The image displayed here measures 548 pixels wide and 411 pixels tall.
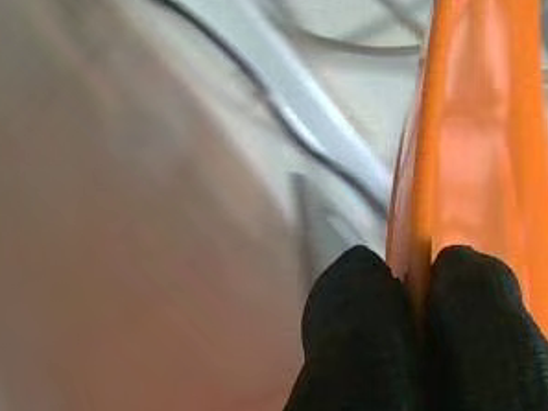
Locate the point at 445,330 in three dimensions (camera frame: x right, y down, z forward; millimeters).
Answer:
(18, 13, 76)

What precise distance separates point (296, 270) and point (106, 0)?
0.148 metres

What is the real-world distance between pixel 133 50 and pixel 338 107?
0.203 meters

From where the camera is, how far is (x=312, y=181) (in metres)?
0.460

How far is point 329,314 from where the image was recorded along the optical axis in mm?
78

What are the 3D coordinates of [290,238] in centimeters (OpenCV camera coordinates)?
(0.8, 1.7, 36.2)

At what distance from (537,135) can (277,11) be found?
11.67 inches

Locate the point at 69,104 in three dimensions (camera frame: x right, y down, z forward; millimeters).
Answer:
(-66, -32, 249)

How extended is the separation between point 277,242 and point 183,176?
0.066 metres

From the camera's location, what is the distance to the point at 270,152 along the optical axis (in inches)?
16.70

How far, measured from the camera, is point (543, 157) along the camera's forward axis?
0.214 m

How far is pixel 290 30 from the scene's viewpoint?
48.4cm

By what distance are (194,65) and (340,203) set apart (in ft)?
0.491

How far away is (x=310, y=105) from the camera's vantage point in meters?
0.500

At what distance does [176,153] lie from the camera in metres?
0.306

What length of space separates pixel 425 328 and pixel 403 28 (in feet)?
1.397

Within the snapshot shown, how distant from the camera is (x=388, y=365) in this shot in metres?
0.067

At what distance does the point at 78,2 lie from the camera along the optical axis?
314 mm
